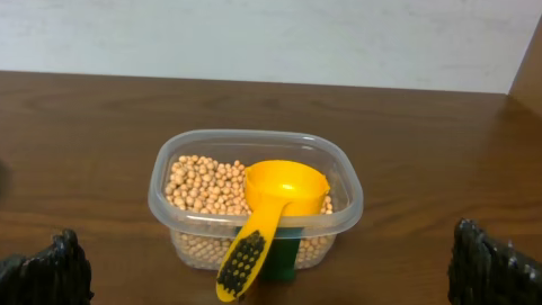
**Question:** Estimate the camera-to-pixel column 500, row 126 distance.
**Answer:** 58.2cm

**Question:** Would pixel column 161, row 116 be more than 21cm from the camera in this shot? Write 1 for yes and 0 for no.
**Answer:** 1

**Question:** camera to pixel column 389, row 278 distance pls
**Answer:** 30.7cm

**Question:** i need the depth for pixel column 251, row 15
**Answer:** 56.1cm

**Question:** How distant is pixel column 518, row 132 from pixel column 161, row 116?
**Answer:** 54.0cm

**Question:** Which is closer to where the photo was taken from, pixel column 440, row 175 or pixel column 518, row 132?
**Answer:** pixel column 440, row 175

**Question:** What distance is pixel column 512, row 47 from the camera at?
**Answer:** 65.9cm

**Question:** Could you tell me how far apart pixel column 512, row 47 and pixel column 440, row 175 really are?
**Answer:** 38.1cm

